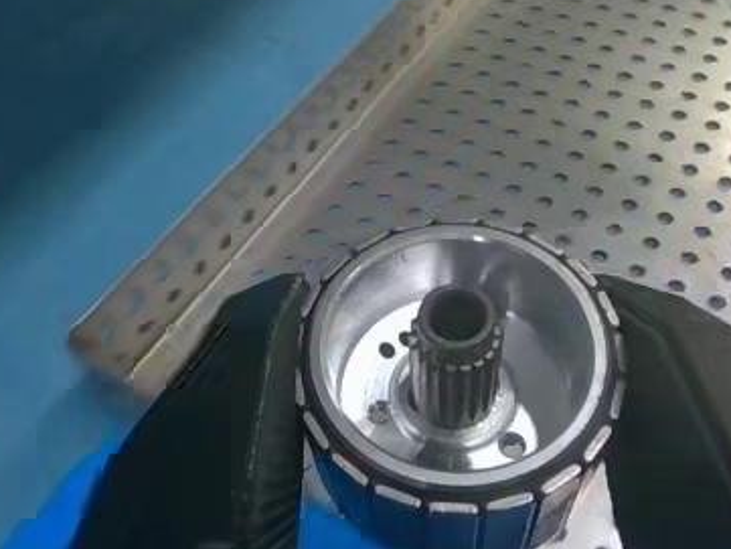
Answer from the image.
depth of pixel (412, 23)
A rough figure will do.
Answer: About 38 centimeters.
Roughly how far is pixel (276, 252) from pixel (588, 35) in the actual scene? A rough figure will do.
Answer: Somewhere around 19 centimeters.
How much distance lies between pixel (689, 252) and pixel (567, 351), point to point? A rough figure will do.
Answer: It's about 23 centimeters.
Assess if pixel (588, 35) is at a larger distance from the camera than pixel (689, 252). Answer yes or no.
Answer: Yes.
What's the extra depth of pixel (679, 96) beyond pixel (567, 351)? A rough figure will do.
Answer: 26 centimeters more distance.
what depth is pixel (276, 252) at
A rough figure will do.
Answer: 32 centimeters, roughly.
